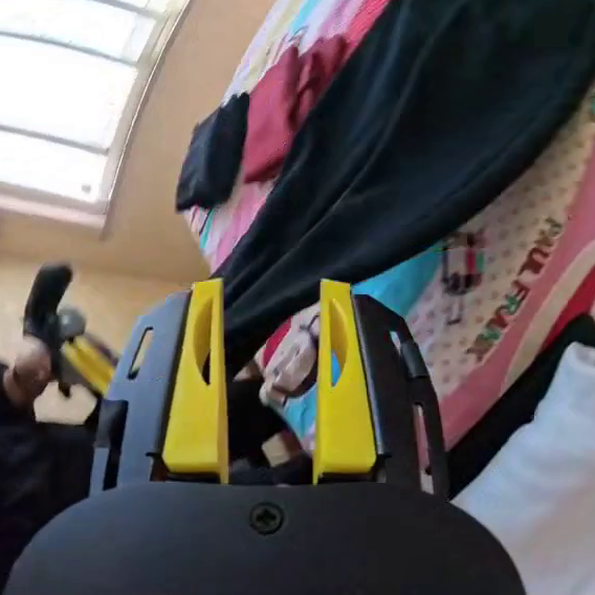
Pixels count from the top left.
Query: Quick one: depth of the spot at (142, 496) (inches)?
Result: 1.7 inches
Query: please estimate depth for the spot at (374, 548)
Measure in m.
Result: 0.041 meters
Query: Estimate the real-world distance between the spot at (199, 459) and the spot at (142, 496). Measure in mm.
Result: 16 millimeters
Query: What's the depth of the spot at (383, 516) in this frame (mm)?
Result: 45 millimeters
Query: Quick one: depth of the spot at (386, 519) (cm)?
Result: 4.5 centimeters
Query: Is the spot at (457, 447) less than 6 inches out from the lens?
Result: No
